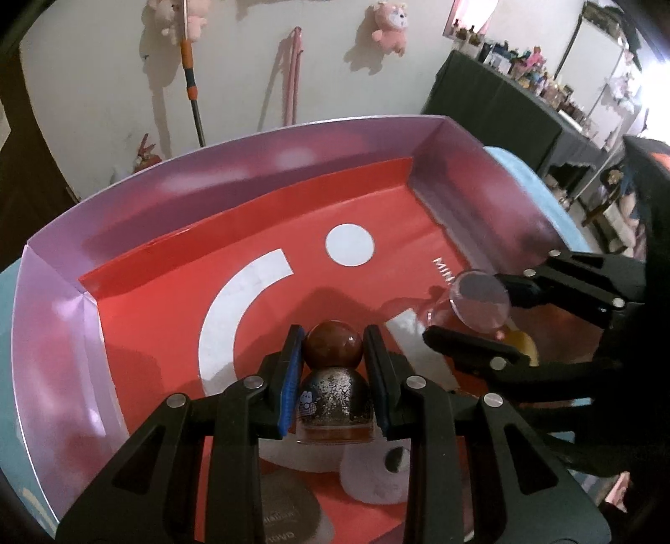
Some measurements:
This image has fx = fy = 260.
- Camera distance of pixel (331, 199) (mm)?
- 179 millimetres or so.
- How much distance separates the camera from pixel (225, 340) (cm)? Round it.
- I'd say 13 centimetres.
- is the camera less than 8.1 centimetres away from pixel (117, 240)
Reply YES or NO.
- NO
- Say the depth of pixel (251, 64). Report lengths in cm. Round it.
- I'd say 69 centimetres.
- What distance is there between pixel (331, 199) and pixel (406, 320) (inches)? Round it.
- Approximately 4 inches.
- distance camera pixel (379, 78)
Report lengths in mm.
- It's 923 millimetres away.
